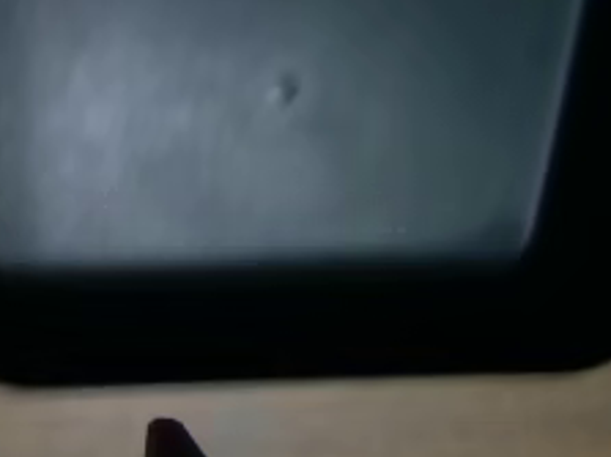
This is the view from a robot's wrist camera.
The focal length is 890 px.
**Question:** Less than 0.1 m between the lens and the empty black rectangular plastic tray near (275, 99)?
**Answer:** no

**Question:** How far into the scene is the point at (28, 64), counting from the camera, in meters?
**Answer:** approx. 0.219 m

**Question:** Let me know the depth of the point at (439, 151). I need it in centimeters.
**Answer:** approx. 26.9 cm

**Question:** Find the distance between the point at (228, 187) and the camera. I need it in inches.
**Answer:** approx. 9.9 in

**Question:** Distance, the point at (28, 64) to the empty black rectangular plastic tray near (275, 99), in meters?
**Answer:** approx. 0.068 m

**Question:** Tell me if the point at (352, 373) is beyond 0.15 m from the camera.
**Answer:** yes

